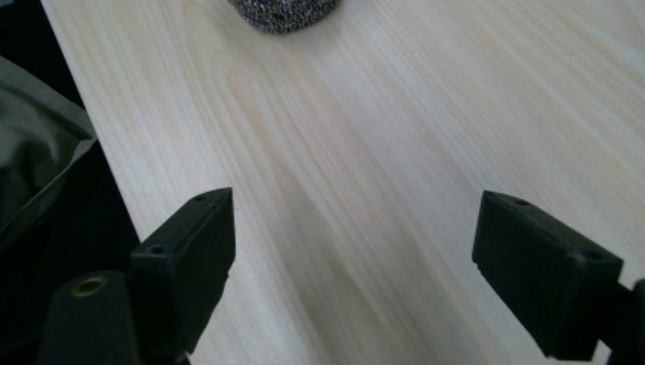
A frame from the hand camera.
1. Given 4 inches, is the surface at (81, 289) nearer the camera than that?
Yes
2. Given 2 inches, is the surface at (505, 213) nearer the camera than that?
No
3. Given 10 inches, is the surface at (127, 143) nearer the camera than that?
Yes
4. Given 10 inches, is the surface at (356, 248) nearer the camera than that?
Yes
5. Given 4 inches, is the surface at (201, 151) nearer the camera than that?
No
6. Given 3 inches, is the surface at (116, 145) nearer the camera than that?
No
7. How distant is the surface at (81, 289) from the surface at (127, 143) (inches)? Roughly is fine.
5
